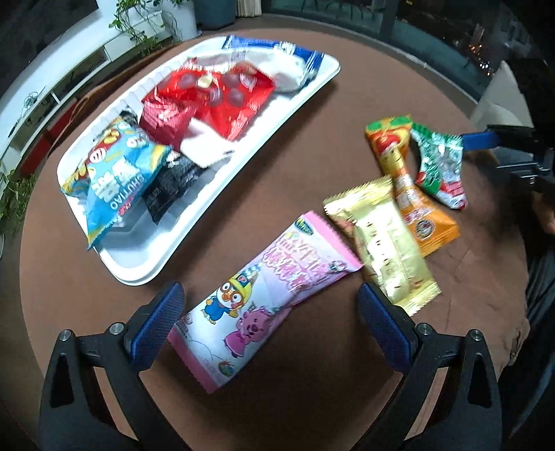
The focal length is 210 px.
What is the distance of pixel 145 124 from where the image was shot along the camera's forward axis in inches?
5.41

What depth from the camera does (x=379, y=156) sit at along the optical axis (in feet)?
0.497

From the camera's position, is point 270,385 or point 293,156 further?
point 293,156

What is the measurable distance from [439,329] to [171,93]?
27.5 centimetres

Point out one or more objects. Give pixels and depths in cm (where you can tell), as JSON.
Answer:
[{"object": "pink pouch", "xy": [264, 295], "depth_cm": 11.5}, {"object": "white tray", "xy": [197, 202]}]

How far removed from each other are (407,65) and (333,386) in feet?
1.398

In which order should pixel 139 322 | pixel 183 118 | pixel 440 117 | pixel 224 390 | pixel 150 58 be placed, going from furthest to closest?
pixel 150 58 → pixel 440 117 → pixel 183 118 → pixel 224 390 → pixel 139 322

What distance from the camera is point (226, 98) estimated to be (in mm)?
152

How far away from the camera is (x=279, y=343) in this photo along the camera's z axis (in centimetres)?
11.2

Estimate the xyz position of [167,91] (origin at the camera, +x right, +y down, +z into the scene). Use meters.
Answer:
(-0.089, -0.108, 0.137)

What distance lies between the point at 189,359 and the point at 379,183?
0.174 meters

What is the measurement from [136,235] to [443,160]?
0.902ft

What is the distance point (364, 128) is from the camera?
16.3 cm

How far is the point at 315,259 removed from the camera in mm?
120

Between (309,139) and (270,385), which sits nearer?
(270,385)

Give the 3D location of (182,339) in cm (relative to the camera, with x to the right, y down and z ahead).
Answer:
(-5.7, 7.4, 10.8)

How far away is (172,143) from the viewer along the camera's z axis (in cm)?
13.7

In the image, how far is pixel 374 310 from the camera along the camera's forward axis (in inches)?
3.55
